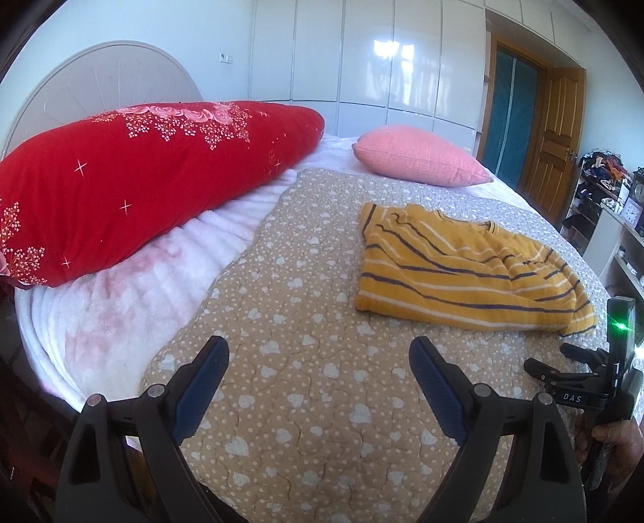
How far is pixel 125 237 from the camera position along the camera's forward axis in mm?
292

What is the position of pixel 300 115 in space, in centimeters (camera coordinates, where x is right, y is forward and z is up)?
(-6.4, 73.7, 53.5)

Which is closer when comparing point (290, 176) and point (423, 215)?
point (423, 215)

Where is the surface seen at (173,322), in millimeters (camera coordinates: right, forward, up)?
(-154, 226, -56)

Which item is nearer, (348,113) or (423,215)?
(423,215)

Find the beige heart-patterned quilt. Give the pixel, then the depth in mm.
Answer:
(306, 306), 261 mm

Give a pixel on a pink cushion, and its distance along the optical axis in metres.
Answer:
(419, 161), 0.583 metres

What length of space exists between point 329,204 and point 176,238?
0.293m

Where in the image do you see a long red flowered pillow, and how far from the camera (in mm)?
[133, 181], 260 mm

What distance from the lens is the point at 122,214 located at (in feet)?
0.878

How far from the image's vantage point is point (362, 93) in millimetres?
1690

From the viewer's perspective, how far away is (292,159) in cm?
61.3

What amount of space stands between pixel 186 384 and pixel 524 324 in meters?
0.322

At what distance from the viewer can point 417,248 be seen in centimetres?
30.3

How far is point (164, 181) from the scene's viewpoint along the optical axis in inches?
11.96

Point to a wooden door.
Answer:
(560, 133)

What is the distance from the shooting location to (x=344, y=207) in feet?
1.547

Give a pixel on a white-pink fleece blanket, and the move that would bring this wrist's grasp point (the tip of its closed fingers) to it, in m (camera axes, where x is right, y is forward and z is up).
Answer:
(133,298), offset (-0.235, 0.117, -0.001)

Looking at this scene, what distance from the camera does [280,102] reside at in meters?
1.869

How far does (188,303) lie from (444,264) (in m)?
0.323

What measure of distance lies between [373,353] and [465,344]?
105 millimetres

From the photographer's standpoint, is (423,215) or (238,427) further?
(423,215)
